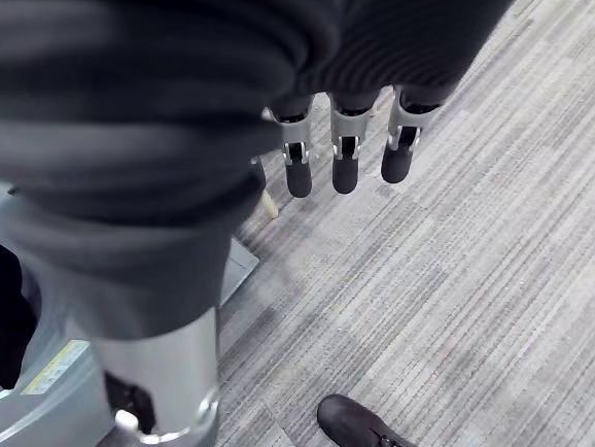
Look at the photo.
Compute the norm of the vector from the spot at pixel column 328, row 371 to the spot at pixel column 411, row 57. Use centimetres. Straight line: 55.9 cm.
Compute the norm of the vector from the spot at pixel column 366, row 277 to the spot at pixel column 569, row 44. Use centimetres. Straight line: 68.3 cm.
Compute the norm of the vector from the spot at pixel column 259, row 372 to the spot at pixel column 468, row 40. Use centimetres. Straight line: 59.6 cm.
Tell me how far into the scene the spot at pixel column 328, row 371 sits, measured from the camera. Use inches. The camera is 21.8 in from the spot at pixel column 328, row 371.
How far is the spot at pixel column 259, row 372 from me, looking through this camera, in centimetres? Roughly 57.4 cm from the viewpoint.
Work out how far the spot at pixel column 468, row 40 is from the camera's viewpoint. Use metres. It's about 0.076 m away.
